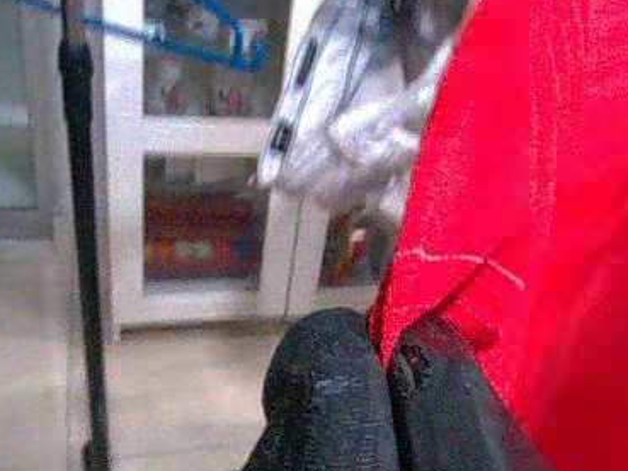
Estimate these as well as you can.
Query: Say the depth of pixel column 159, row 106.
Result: 112.5 centimeters
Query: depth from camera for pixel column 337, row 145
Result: 71.5 centimeters
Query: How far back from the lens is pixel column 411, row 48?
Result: 84.8 centimeters
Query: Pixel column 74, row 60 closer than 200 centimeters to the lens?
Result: Yes
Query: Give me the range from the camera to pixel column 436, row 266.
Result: 8.8 centimeters
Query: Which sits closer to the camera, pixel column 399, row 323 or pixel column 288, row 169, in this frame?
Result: Pixel column 399, row 323
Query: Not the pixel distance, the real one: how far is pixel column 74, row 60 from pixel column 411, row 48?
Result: 39.5 centimeters
